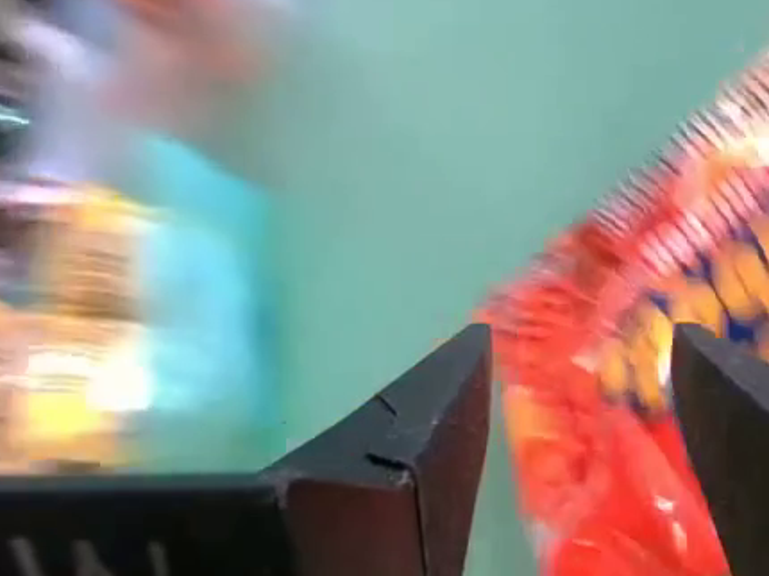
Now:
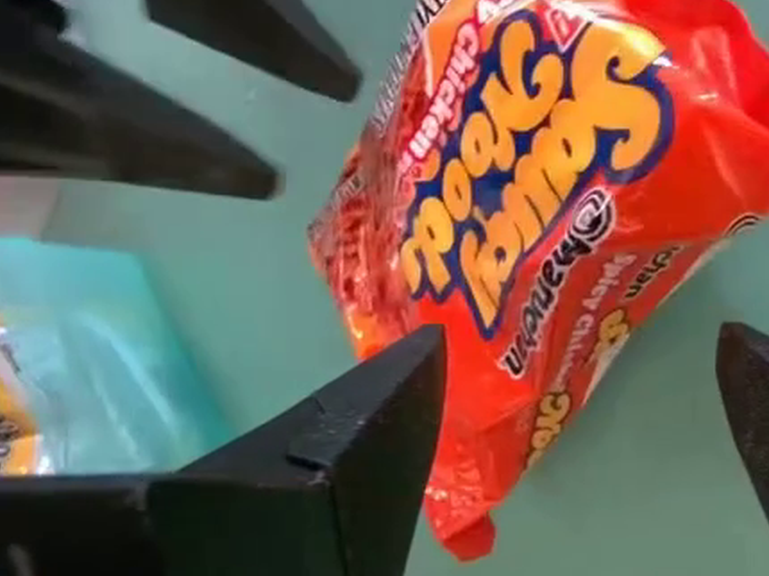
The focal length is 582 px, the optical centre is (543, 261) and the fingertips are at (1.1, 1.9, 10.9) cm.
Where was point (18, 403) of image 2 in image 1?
[135, 290]
